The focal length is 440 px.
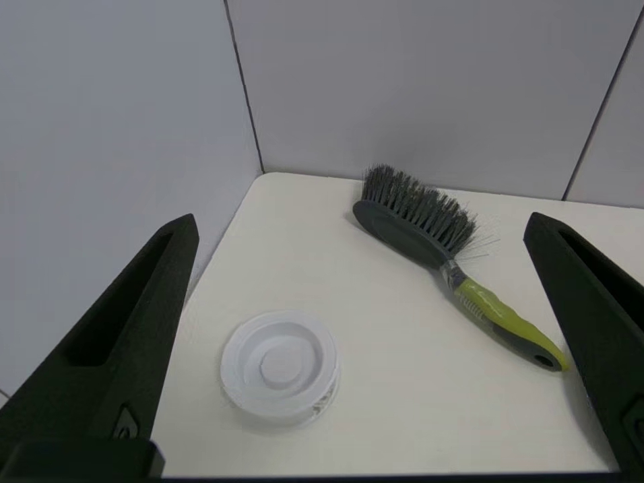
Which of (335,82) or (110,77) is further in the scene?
(335,82)

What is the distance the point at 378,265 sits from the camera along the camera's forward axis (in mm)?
497

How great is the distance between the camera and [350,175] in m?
0.608

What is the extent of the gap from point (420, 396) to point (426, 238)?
0.162 meters

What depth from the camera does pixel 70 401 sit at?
6.7 centimetres

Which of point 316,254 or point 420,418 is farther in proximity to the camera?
point 316,254

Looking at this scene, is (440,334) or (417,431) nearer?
(417,431)

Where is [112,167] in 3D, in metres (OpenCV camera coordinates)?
(-0.169, -0.060, 0.357)

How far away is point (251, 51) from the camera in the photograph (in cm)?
51.7

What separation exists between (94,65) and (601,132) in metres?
0.503

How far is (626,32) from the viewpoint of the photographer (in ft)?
1.325

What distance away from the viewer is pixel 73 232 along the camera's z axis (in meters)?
0.328

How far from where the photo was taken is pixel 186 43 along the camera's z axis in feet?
1.399

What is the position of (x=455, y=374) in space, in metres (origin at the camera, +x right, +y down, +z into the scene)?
(0.124, 0.123, 0.397)

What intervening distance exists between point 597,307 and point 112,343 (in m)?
0.097

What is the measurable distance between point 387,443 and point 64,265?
0.290 m

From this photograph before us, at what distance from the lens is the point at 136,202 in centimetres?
39.0

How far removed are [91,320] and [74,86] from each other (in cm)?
29.0

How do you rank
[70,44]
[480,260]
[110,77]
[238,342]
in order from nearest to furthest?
1. [70,44]
2. [110,77]
3. [238,342]
4. [480,260]

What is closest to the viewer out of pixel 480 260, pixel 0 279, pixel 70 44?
pixel 0 279

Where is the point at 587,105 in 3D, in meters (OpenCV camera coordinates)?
(0.287, -0.147, 0.459)

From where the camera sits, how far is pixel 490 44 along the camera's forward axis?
443mm

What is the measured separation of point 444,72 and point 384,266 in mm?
225
